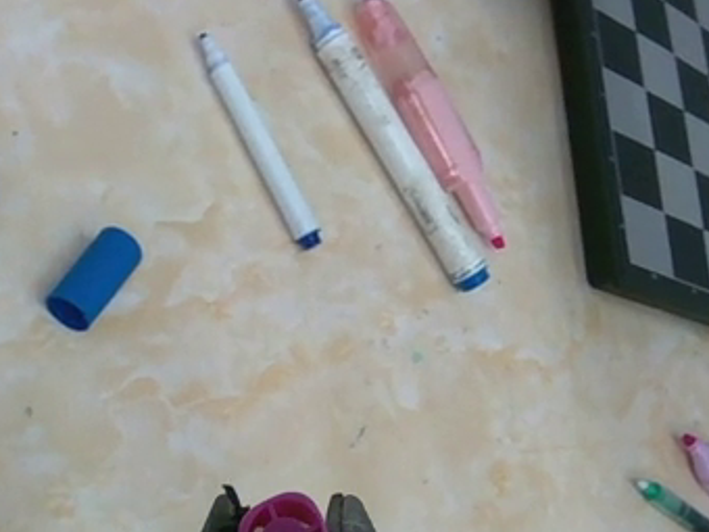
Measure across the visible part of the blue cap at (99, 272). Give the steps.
Real span ≈ 3.3 cm
Endpoints: (61, 321), (130, 234)
Span in pixels = √((130 - 61)² + (321 - 234)²) = 111 px
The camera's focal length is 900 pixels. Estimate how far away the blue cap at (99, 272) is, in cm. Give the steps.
Distance = focal length × real span / span in pixels = 900 × 3.3 / 111 = 26.8 cm
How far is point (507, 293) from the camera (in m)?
0.40
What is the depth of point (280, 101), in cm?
34.1
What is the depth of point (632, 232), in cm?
42.9
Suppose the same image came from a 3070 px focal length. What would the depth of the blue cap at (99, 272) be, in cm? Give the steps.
Distance = focal length × real span / span in pixels = 3070 × 3.3 / 111 = 91.3 cm
